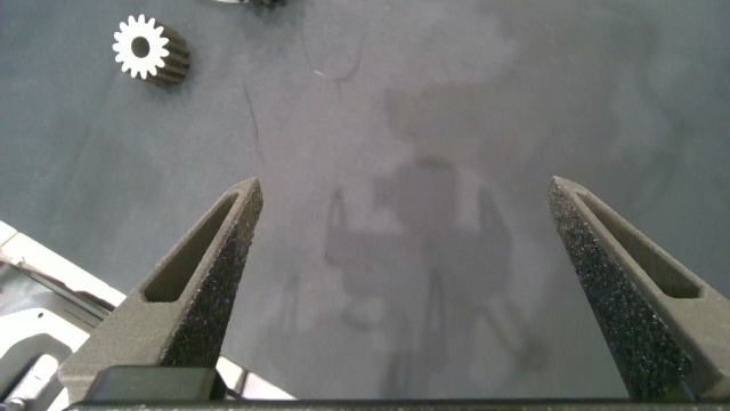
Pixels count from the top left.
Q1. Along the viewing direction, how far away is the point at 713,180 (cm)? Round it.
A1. ~24 centimeters.

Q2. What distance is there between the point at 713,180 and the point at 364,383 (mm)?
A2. ~277 millimeters.

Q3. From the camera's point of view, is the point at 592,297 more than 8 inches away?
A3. Nope.

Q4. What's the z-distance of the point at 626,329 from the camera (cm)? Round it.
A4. ~8 centimeters.

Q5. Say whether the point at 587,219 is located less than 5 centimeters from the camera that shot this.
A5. Nope.

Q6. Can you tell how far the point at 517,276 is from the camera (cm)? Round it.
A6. ~26 centimeters.

